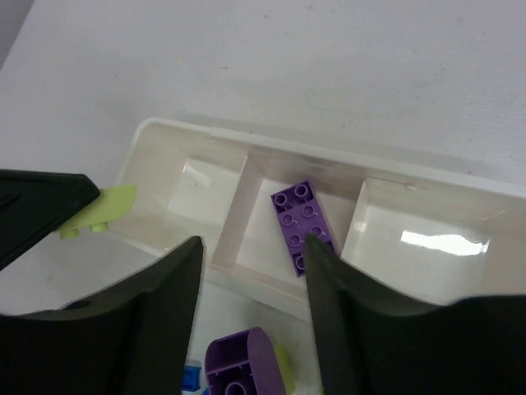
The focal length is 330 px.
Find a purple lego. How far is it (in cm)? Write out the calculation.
Location: (298, 209)
Edge pixels: (283, 235), (324, 220)
Span in pixels = √((324 - 283)² + (235 - 220)²) = 44 px
Physical span ≈ 3.1 cm
Depth = focal length × physical span / span in pixels = 330 × 3.1 / 44 = 23.2 cm
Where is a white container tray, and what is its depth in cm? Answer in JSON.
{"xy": [439, 234], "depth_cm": 21.4}
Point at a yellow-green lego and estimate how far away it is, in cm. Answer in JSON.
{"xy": [116, 201], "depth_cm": 18.8}
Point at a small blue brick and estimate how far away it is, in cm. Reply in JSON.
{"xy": [191, 378], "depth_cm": 25.1}
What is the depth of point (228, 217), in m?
0.234
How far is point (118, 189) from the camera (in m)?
0.189
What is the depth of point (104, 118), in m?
0.369
